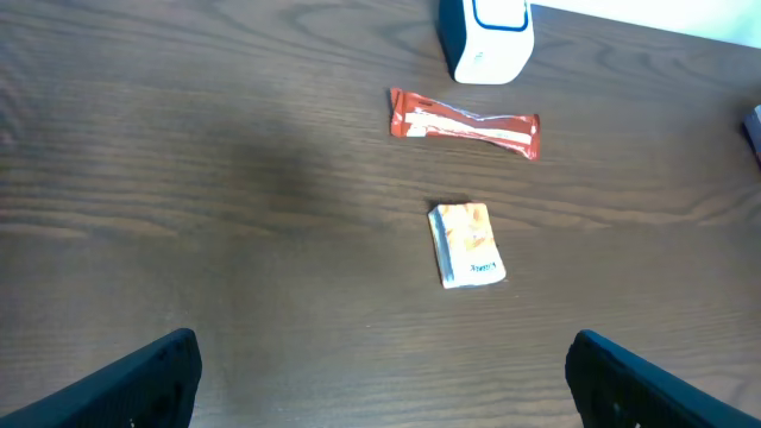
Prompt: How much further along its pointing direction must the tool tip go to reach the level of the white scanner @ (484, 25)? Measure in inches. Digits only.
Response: 14.9

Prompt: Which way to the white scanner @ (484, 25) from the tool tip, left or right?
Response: right

